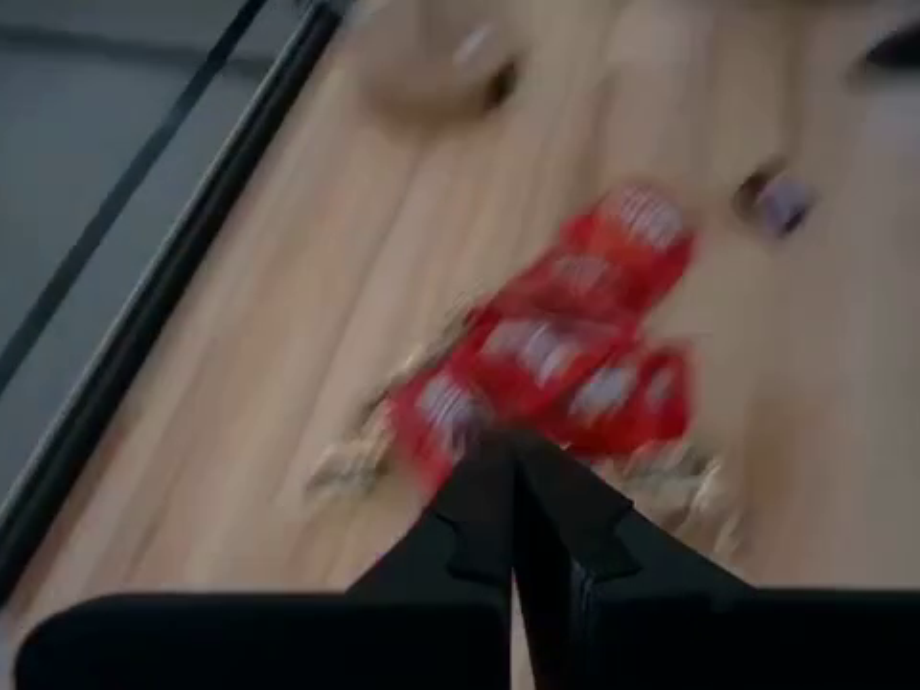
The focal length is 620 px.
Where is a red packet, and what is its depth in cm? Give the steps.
Position in the image: (439, 409)
Opposite edges: (403, 449), (476, 390)
Apparent size = √((476 − 403)² + (449 − 390)²) = 94 px
Actual size ≈ 5.4 cm
Distance = focal length × actual size ÷ apparent size = 620 × 5.4 ÷ 94 = 35.6 cm
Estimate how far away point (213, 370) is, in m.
0.417
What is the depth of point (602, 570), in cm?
6.0
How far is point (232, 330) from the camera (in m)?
0.430
